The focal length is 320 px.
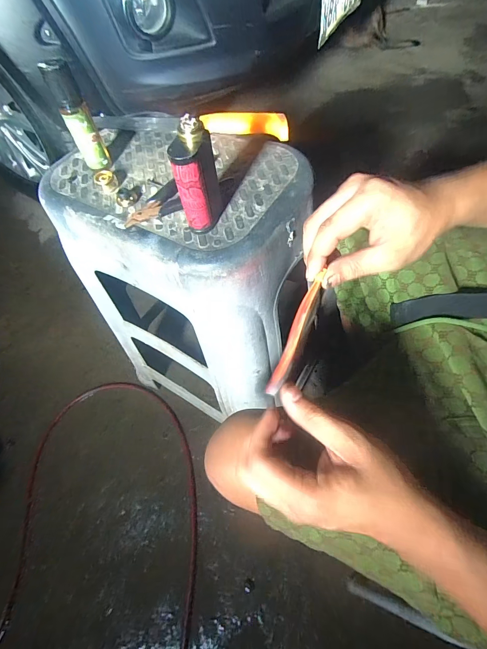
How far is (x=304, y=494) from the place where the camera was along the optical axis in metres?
0.205

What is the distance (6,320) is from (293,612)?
1.069 metres

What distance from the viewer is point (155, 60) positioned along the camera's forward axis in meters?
0.747

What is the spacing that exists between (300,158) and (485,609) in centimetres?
43.9

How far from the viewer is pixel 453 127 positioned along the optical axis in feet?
4.536

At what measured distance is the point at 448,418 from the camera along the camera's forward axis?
29.9 centimetres

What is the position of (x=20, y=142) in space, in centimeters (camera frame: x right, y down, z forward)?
(-72.6, -59.3, 104.4)

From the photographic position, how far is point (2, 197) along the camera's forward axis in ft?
4.318

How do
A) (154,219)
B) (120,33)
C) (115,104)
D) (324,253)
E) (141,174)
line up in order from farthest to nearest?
(115,104)
(120,33)
(141,174)
(154,219)
(324,253)

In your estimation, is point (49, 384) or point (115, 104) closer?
point (115, 104)

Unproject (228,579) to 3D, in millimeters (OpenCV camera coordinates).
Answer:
(-31, 525, 659)

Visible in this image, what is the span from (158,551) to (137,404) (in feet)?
1.085

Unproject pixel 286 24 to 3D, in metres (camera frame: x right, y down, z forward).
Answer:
(0.116, -0.806, 0.859)

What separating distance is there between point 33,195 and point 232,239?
126.6 centimetres

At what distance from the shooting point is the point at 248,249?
33.0 centimetres

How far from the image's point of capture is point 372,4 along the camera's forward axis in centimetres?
197.5

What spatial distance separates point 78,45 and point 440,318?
89.1 cm

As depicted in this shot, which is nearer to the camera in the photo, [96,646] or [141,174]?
[141,174]

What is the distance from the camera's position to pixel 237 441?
0.329 metres

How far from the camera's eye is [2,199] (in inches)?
51.66

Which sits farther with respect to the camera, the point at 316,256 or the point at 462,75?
the point at 462,75

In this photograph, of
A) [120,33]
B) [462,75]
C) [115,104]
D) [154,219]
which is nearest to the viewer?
[154,219]

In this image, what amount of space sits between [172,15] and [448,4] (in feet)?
6.919
